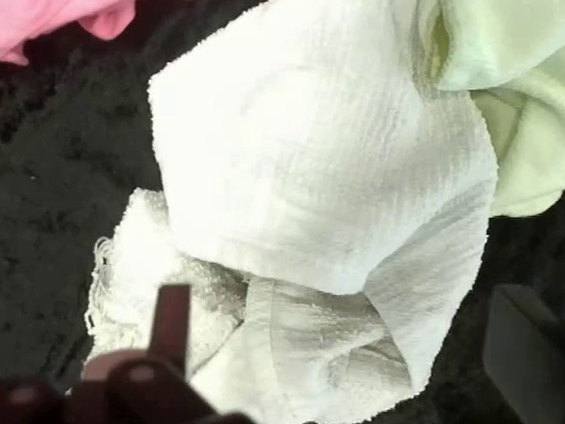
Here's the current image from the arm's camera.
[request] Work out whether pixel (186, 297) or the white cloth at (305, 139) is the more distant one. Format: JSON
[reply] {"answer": "white cloth at (305, 139)"}
